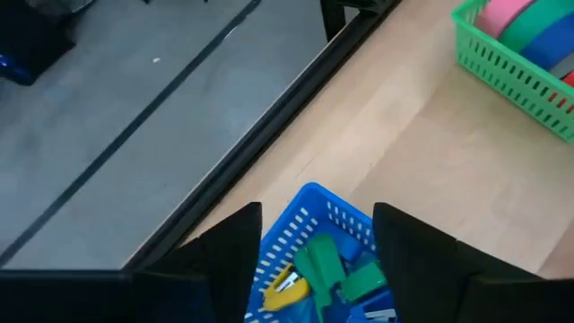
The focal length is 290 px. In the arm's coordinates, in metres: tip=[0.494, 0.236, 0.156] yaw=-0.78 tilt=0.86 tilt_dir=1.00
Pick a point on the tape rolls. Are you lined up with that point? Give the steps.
Tape rolls: at (516, 13)
Going straight down, the gripper lands at: (343, 267)
Error right in the picture ~ 0.156 m
Error up in the picture ~ 0.178 m
Picture right, in the arm's axes = (cos(yaw), sin(yaw)) = (cos(-0.78), sin(-0.78)) = (0.711, -0.703)
Picture up, in the arm's axes = (-sin(yaw), cos(yaw)) = (0.703, 0.711)
Move = error right * picture right + error up * picture up = 0.156 * (0.711, -0.703) + 0.178 * (0.703, 0.711) = (0.236, 0.017) m
Target = tip + move = (0.494, 0.236) + (0.236, 0.017) = (0.730, 0.253) m
Length of the move = sqrt(0.236**2 + 0.017**2) = 0.237 m
Lined up (within 0.02 m)? 0.237 >= 0.02, so no
